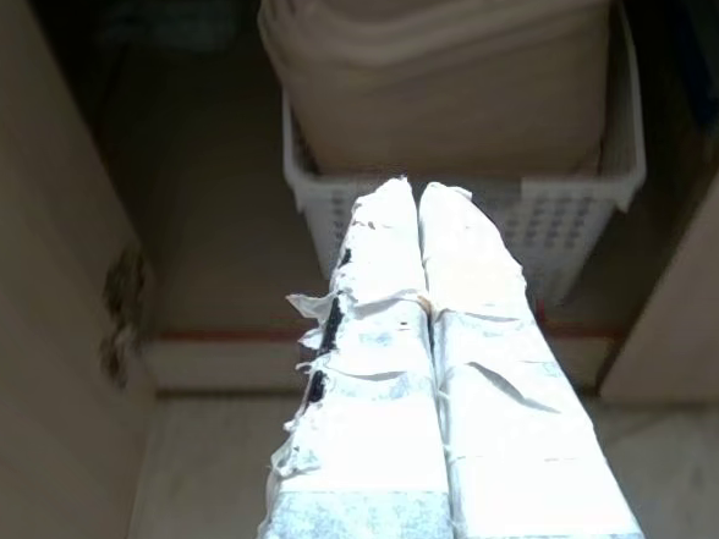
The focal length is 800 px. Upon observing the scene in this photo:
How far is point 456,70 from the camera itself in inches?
20.09

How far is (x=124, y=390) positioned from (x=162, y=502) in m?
0.147

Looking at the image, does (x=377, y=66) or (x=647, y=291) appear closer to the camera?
(x=377, y=66)

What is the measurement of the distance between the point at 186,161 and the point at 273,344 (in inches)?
10.43

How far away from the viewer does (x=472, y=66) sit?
1.680ft

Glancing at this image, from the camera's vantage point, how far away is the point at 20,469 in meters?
0.476

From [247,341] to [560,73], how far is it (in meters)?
0.336

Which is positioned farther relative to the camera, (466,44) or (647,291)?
(647,291)

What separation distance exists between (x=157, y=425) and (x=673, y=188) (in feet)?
1.716

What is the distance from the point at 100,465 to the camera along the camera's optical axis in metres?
0.597

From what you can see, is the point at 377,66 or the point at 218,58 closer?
the point at 377,66

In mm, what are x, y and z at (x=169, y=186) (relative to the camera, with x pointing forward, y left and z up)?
(821, 199, 87)

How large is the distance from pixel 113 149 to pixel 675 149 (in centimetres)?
56.7

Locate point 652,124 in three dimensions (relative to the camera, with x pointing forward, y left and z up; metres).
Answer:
(0.693, -0.257, 0.128)

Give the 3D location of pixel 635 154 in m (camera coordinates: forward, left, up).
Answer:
(0.567, -0.198, 0.083)

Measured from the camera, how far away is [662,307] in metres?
0.567

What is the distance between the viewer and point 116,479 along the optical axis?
62.6 cm

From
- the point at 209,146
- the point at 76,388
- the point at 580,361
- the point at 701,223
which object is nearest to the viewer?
the point at 701,223

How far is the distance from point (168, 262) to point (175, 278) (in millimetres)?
20

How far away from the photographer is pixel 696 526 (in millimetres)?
699

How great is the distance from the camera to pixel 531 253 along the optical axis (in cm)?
64.4

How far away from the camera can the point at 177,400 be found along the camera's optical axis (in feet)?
2.544

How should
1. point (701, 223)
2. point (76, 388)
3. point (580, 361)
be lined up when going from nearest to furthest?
point (701, 223)
point (76, 388)
point (580, 361)
